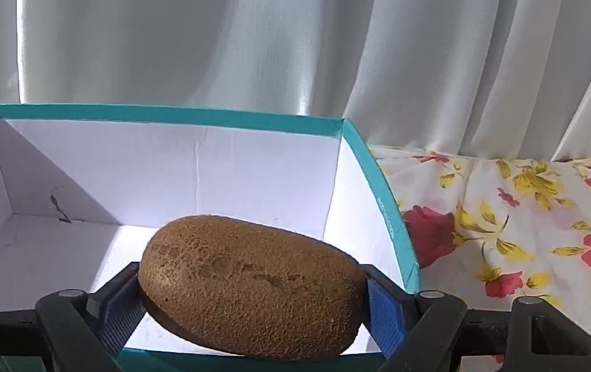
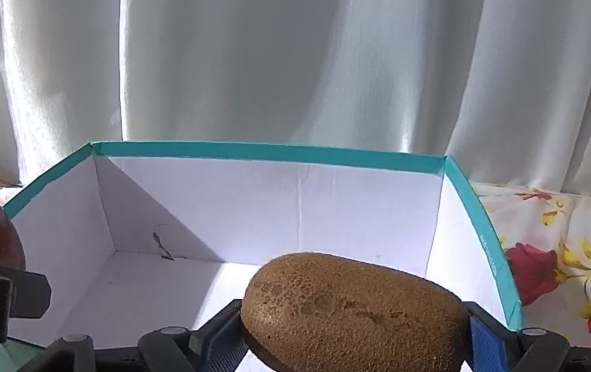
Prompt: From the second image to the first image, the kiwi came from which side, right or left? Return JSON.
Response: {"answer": "right"}

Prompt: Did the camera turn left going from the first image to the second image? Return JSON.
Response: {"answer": "yes"}

